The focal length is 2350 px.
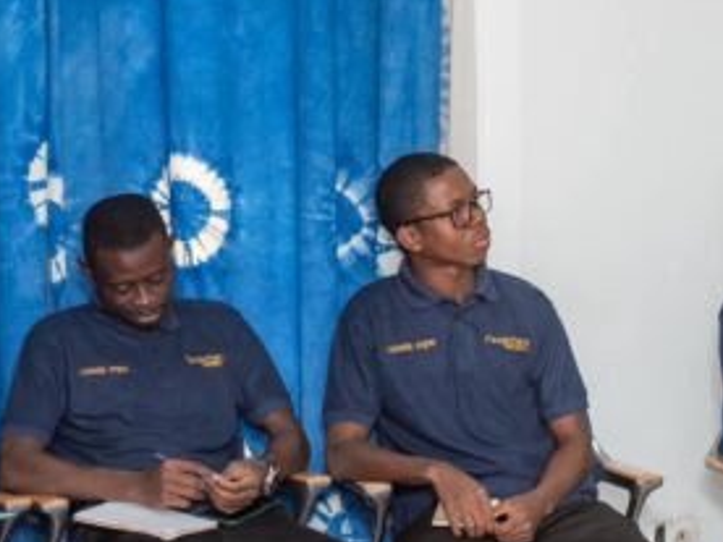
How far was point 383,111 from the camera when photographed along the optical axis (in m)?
5.25

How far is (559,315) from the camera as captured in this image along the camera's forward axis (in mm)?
5274

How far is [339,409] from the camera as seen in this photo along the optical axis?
16.5ft

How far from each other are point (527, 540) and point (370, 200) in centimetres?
94

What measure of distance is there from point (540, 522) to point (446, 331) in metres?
0.46

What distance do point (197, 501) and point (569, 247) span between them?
110 cm

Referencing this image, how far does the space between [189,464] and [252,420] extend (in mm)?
344

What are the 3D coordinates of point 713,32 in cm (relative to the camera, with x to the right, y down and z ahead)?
(83, -56, 551)

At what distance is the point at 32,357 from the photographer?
4903 mm

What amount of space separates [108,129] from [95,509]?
98cm

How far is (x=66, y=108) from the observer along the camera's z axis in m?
5.16

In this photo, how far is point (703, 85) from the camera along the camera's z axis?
5.48m

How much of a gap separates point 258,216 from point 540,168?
0.64 meters

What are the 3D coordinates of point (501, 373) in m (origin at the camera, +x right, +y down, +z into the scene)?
(0.30, 0.22, 5.02)

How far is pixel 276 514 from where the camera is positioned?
4.85 metres

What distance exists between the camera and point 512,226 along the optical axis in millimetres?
5278

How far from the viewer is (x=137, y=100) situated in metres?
5.20

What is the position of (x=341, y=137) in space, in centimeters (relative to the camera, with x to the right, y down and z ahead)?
(-4, -30, 529)
